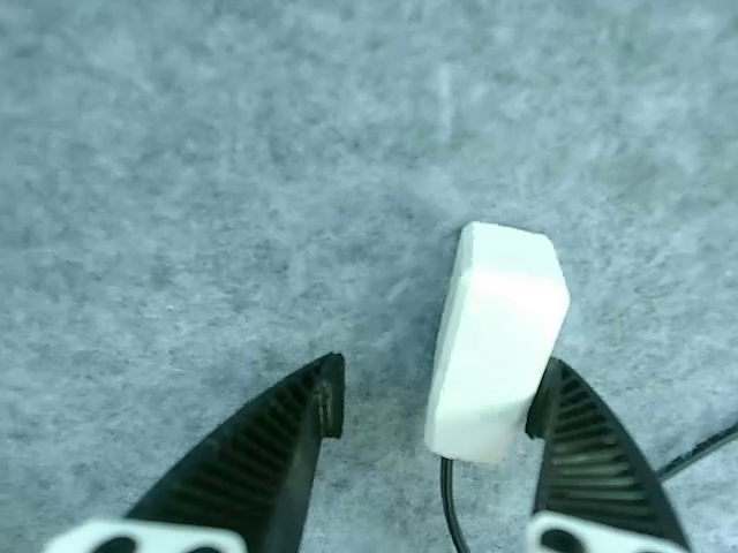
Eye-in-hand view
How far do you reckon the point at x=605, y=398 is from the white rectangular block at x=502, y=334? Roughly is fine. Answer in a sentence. The straight-line distance between the point at x=605, y=398 and the white rectangular block at x=502, y=334 is 2 inches.
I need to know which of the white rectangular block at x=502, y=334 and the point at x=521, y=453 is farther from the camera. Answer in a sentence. Looking at the white rectangular block at x=502, y=334 and the point at x=521, y=453, the one further back is the point at x=521, y=453.
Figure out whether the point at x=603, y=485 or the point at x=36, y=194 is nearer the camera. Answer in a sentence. Between the point at x=36, y=194 and the point at x=603, y=485, the one more in the foreground is the point at x=603, y=485.
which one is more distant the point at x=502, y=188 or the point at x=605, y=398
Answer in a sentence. Between the point at x=502, y=188 and the point at x=605, y=398, the object deeper in the scene is the point at x=605, y=398.
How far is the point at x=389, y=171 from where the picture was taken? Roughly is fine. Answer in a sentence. From the lens, the point at x=389, y=171 is about 4 inches away.
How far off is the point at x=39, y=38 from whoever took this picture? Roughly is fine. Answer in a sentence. In this image, the depth of the point at x=39, y=38 is roughly 4 inches.
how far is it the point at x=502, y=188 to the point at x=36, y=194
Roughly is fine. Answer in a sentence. From the point at x=502, y=188 to the point at x=36, y=194 it is 4 inches.
